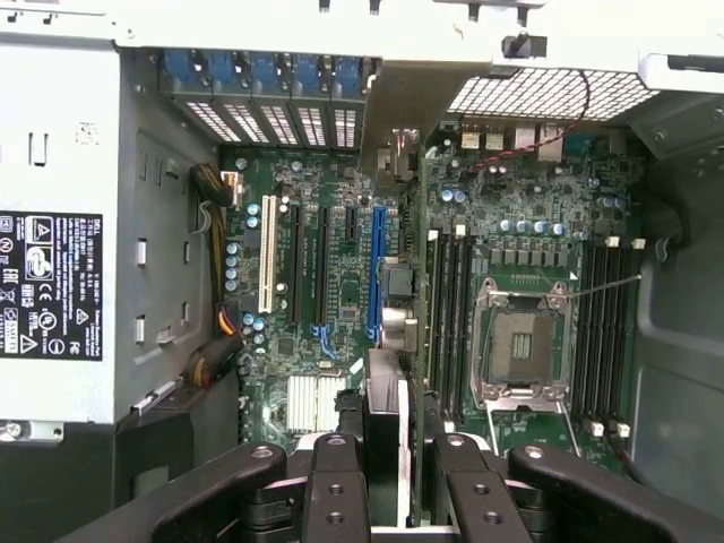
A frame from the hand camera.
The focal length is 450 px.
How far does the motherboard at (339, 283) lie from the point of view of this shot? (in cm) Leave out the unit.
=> 34.0
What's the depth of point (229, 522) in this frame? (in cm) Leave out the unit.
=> 9.3
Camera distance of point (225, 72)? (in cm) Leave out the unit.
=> 21.7
